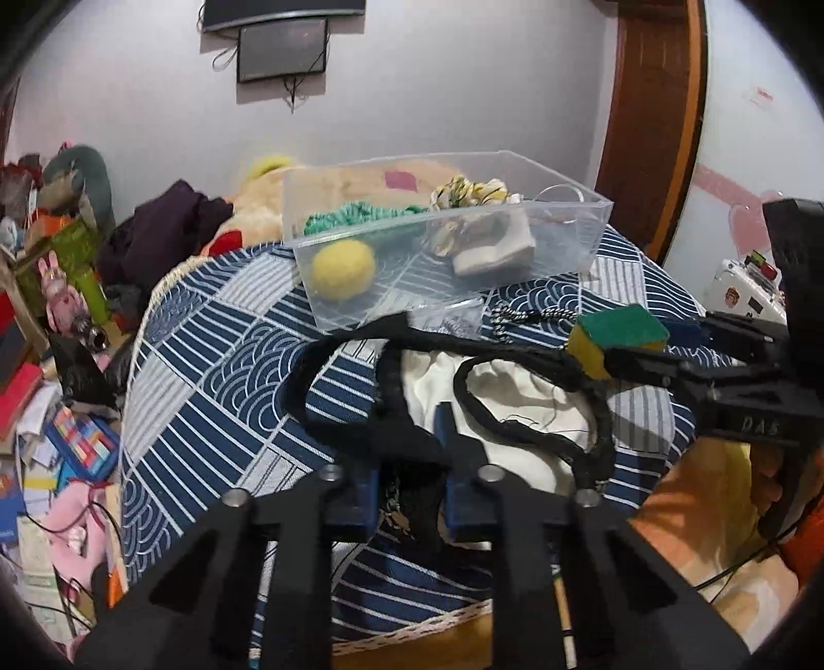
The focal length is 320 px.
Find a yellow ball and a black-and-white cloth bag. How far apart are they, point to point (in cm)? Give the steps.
Yellow ball: pixel (343, 267), depth ≈ 18.0 cm
Black-and-white cloth bag: pixel (493, 392), depth ≈ 13.8 cm
Offset across the image ≈ 10.1 cm
Depth offset = 18.0 − 13.8 = 4.2 cm
Straight-line distance = √(offset across the image² + depth offset²) = √(10.1² + 4.2²) = 10.9 cm
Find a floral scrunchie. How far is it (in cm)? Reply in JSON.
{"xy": [469, 194], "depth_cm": 25.0}
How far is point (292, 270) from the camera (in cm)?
27.0
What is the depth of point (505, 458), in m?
0.11
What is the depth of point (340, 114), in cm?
120.7
